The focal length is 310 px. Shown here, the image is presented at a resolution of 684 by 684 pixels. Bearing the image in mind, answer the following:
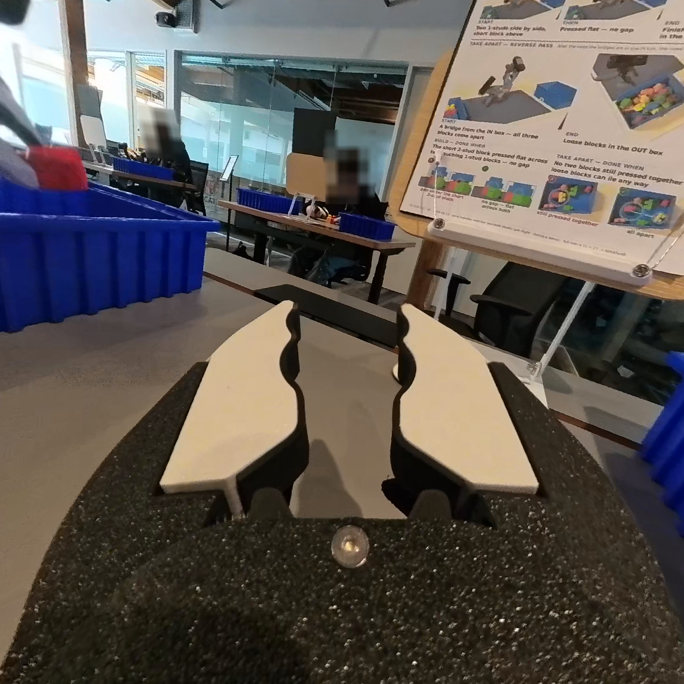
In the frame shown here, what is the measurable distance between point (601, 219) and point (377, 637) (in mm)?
395

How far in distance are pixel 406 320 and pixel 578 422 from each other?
0.345m

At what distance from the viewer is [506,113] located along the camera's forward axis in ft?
1.087

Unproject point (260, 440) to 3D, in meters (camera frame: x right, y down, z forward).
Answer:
(-0.018, 0.021, 0.071)

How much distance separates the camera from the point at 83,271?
31.7 cm

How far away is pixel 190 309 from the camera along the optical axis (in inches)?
15.86

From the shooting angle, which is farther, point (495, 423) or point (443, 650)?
point (495, 423)

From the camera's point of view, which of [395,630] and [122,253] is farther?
[122,253]

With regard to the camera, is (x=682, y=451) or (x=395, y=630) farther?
(x=682, y=451)

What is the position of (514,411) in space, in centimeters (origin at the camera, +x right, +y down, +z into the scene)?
(4.2, 1.7, 7.6)

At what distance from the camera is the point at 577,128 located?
0.305m

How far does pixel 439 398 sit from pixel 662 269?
1.139ft

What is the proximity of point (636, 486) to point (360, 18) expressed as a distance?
475.6 centimetres

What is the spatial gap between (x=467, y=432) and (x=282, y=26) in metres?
5.368

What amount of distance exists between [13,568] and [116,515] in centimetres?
13.8

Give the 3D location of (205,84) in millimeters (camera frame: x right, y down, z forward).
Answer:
(-2022, -3822, 4566)

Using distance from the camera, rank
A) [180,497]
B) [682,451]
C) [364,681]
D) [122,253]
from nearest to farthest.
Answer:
[364,681]
[180,497]
[682,451]
[122,253]

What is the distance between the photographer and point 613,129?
29.4cm

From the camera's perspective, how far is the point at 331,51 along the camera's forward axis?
11.591 feet

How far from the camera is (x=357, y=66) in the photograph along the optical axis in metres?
3.526

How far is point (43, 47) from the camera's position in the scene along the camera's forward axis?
13.387ft

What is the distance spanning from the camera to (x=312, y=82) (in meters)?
3.899

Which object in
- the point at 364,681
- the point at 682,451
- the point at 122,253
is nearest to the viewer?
the point at 364,681
